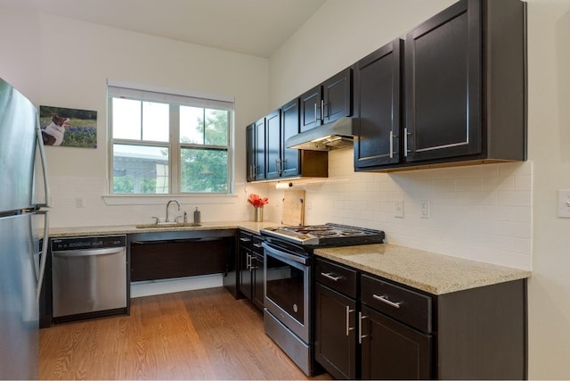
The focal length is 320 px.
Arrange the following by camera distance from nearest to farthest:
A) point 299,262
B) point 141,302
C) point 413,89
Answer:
point 413,89 < point 299,262 < point 141,302

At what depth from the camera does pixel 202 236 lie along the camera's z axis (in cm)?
355

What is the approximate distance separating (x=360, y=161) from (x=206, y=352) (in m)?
1.87

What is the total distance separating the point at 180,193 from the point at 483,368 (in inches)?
138

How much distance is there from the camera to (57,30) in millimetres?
3418

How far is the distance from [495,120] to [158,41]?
379 cm

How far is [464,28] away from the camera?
1.51 meters

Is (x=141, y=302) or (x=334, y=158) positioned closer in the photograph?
(x=334, y=158)

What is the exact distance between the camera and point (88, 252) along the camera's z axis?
3.03m

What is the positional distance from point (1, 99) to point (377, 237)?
2280mm

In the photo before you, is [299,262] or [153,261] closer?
[299,262]

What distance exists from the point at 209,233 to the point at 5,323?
2.26m

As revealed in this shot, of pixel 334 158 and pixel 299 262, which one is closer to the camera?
pixel 299 262

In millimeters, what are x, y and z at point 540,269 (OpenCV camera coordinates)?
(1225, 380, 1515)

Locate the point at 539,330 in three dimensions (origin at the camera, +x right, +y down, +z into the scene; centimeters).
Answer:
(123, 67, 152)

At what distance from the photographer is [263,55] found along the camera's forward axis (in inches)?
173

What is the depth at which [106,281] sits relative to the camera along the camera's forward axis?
122 inches

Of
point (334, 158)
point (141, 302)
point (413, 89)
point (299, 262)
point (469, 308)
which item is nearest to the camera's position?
point (469, 308)

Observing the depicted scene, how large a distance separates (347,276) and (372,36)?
1923 millimetres

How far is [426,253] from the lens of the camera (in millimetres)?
1985

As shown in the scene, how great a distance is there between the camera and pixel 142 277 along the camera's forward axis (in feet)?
11.7

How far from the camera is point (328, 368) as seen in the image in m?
1.95

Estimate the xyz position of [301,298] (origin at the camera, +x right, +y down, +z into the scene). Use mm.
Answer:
(114, 746, 2184)
